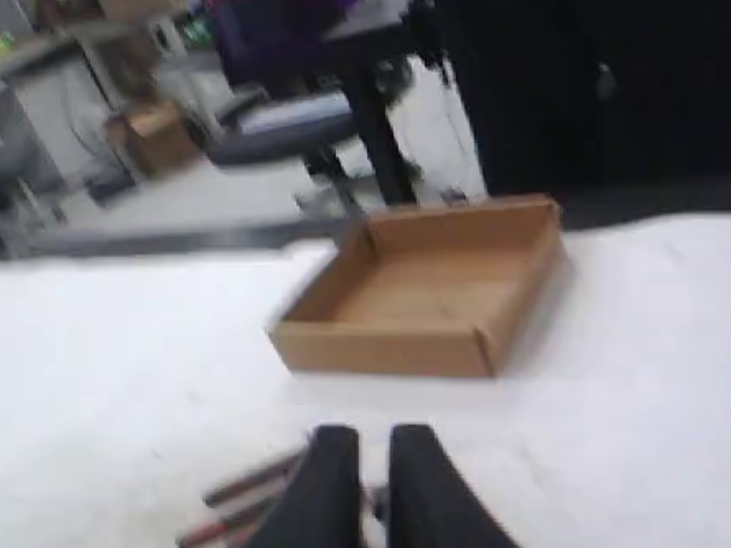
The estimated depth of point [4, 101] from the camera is 3.4 metres.
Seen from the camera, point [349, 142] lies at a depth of 2.0 metres.
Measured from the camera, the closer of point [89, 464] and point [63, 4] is point [89, 464].
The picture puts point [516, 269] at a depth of 0.6 metres.
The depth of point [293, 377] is 0.5 metres.
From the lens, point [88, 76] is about 3.6 metres away.
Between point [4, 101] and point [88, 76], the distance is 0.4 metres.
